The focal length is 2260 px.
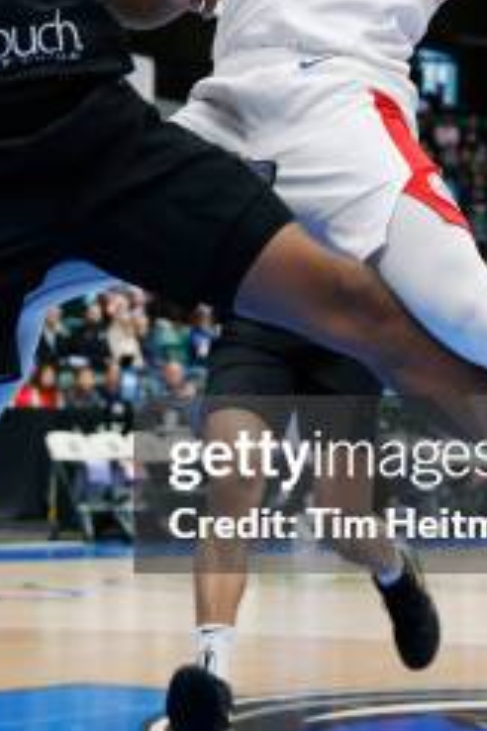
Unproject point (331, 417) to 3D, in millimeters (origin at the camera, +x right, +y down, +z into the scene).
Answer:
(296, 175, 7685)

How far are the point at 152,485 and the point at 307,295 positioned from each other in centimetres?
1335

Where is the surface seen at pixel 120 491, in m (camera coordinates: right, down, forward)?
(-0.93, 0.94, 17.16)

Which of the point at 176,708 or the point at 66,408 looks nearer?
the point at 176,708

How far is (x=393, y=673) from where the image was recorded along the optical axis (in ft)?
27.4

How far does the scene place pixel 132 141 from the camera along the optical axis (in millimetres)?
3935

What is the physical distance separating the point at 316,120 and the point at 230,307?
2.97ft

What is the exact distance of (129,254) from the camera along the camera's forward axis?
3.91 metres

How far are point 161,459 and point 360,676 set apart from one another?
871 centimetres

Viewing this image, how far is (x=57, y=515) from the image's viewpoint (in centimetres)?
1704

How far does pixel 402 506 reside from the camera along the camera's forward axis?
17616 mm

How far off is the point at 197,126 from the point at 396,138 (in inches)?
18.2

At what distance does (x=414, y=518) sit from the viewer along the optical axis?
56.9 ft

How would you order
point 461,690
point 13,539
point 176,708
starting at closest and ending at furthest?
point 176,708, point 461,690, point 13,539

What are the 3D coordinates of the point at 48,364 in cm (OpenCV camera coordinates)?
(-151, -1, 1761)

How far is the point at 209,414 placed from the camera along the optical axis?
6.12 m

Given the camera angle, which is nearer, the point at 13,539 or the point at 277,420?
the point at 277,420

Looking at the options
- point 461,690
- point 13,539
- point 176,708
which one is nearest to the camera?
point 176,708

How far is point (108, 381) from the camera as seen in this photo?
1729 cm

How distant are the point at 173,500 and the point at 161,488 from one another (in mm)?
172

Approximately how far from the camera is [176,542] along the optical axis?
1714 centimetres

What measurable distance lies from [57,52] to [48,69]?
1.6 inches
